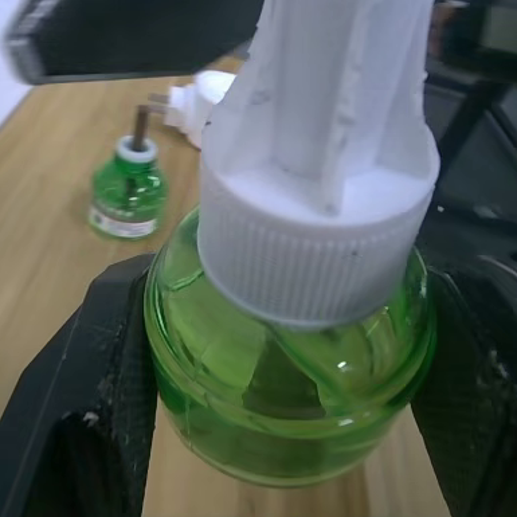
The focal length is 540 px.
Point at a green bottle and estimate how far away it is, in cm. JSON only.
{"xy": [130, 187], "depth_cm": 29.8}
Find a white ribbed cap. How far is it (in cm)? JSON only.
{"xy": [321, 160], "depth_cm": 5.6}
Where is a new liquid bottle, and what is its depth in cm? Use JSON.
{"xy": [289, 314], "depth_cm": 6.3}
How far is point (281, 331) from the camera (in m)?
0.07
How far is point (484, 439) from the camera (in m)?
0.07
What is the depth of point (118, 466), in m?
0.06
